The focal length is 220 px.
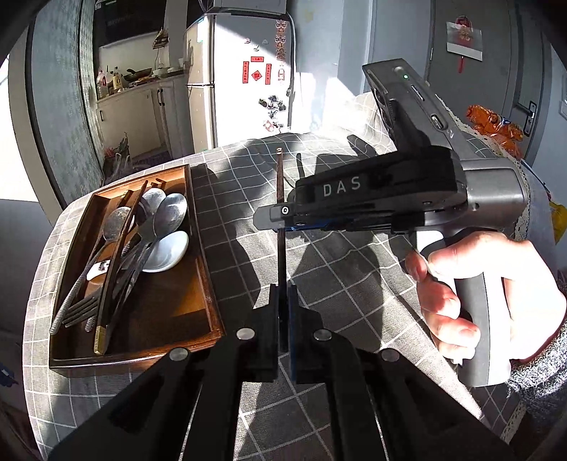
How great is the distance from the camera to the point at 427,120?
0.083 meters

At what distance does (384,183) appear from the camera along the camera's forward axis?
0.270 ft

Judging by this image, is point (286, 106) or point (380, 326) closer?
point (380, 326)

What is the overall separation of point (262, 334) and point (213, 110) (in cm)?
87.8

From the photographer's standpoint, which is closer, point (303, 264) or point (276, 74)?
point (303, 264)

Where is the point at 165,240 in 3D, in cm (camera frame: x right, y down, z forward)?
(-11.5, 0.9, 19.2)

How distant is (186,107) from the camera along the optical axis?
3.185 feet

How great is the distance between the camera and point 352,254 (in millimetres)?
223

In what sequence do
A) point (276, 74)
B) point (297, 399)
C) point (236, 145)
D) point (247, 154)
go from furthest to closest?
point (276, 74)
point (236, 145)
point (247, 154)
point (297, 399)

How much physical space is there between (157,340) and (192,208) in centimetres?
14.3

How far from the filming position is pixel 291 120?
3.218 ft

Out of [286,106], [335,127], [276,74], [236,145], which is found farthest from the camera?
[286,106]

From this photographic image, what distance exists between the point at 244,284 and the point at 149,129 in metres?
2.080

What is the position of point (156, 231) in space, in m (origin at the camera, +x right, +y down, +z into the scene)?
(-0.131, 0.001, 0.200)

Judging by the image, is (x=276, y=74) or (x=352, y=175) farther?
(x=276, y=74)

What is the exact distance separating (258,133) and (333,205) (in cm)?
94.0

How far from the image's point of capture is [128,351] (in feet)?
0.403

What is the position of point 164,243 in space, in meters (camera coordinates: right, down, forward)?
(-0.114, 0.012, 0.190)

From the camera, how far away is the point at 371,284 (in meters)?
0.195

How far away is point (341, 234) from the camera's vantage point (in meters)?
0.243

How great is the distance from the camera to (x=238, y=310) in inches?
6.78

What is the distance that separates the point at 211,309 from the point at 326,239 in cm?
14.4

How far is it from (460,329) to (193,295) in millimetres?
195
